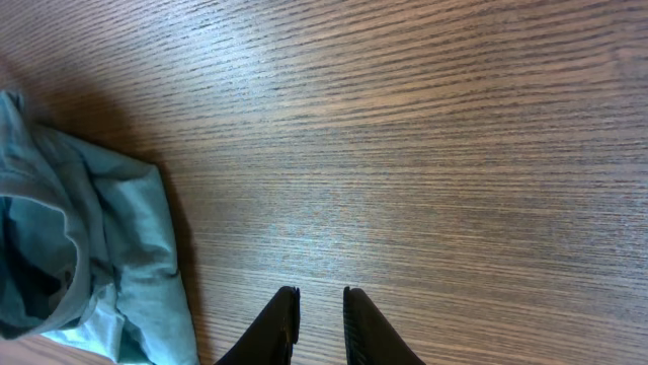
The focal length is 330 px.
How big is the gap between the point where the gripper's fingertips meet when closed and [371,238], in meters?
0.07

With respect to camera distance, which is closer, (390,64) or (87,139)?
(390,64)

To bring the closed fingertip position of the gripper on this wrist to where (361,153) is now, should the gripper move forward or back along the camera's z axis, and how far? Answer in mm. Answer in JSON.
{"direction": "forward", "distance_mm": 48}

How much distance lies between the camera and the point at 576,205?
12.0cm

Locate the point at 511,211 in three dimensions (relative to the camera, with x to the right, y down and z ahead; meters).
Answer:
(0.076, 0.012, 0.129)

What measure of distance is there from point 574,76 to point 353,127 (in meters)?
0.08

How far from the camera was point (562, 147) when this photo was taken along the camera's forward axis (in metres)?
0.11

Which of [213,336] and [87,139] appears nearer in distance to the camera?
[87,139]

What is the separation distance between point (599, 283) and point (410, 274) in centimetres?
7.3

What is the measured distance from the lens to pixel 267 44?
13.9cm

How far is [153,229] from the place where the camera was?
0.648 feet

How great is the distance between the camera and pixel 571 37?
102 mm

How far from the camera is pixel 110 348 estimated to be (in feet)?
0.77

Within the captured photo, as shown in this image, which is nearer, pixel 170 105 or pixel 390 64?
pixel 390 64

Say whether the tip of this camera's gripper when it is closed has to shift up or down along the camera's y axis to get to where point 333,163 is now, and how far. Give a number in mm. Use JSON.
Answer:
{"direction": "up", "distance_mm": 43}

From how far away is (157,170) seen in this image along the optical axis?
0.19 metres

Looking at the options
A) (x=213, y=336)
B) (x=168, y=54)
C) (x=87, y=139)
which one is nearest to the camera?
(x=168, y=54)

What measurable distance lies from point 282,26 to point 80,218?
0.16 m

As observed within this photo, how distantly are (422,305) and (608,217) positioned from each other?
0.281 feet

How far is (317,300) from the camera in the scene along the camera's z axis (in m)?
0.19

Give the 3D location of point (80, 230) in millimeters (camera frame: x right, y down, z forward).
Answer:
(-133, 27, 181)

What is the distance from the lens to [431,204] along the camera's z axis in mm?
141

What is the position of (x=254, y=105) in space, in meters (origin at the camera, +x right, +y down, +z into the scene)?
(-0.031, -0.035, 0.153)

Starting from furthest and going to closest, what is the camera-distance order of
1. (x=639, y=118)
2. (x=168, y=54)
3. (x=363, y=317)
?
(x=168, y=54) > (x=639, y=118) > (x=363, y=317)

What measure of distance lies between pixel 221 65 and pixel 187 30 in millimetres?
22

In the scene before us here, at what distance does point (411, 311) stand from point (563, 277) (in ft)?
0.23

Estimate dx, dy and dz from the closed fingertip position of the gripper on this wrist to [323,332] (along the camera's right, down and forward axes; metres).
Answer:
(0.002, 0.056, 0.103)
